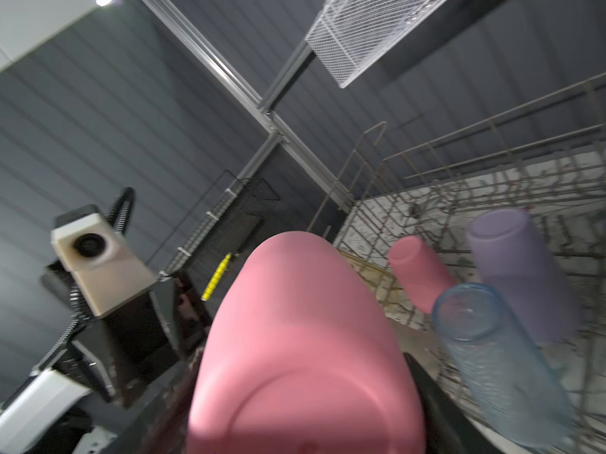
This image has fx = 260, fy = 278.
Depth-wise, of the spot at [333, 429] and the spot at [197, 93], the nearer is the spot at [333, 429].
In the real scene, the spot at [197, 93] and the spot at [233, 28] are separated by 8 inches, point to point.
The distance from the camera to the spot at [365, 109] minus the distance to the spot at [552, 226] comes out to 10 inches.
From the lens, the spot at [576, 212] is about 15 inches away.
Seen from the camera, the spot at [233, 28] lies at a depth of 27 inches.
As the crow flies, the spot at [576, 212] to the spot at [365, 109] is 18 inches.
